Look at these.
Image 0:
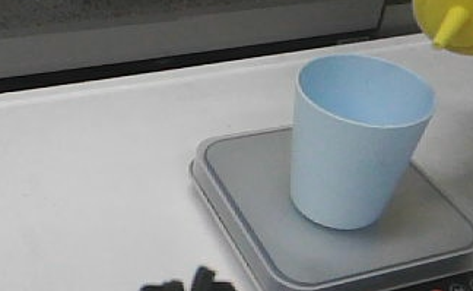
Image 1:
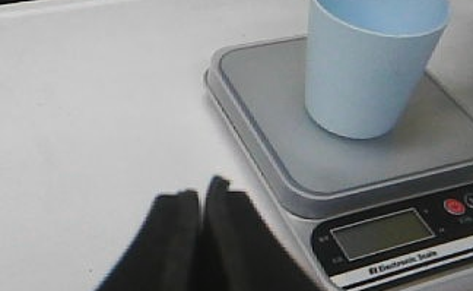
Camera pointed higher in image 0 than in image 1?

yes

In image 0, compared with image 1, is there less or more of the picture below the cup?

less

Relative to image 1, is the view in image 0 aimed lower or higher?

higher

